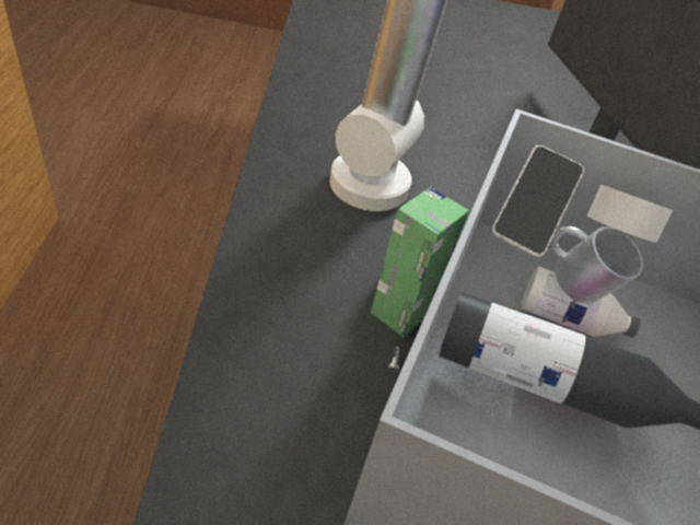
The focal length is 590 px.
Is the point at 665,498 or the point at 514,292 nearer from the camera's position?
the point at 665,498

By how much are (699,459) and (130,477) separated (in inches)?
45.42

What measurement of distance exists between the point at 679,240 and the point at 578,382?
38.8cm

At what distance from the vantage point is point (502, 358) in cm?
70.6

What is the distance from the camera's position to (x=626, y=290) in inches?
38.39

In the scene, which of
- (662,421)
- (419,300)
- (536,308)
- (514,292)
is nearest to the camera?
(662,421)

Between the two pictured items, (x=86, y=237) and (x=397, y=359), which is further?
(x=86, y=237)

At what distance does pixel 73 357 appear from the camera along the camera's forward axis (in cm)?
157.0

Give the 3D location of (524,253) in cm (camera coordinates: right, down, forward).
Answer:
(29.5, -1.6, 100.5)

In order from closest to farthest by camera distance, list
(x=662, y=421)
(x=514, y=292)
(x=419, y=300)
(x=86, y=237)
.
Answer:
1. (x=662, y=421)
2. (x=419, y=300)
3. (x=514, y=292)
4. (x=86, y=237)

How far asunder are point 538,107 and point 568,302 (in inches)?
27.65

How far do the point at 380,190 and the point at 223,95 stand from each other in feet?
5.96

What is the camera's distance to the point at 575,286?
814 millimetres

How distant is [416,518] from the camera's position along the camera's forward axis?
56.3 cm

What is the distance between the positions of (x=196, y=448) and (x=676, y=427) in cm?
62.1

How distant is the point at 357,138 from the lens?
0.95 m

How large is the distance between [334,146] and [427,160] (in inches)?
7.27

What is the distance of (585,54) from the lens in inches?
49.51

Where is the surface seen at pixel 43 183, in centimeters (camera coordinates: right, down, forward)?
(-92.1, -23.8, 178.5)

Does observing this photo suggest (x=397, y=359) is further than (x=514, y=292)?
No

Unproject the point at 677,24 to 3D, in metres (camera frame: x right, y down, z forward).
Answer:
(0.554, -0.402, 1.005)

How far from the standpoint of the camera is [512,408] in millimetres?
776

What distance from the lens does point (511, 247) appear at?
3.314ft
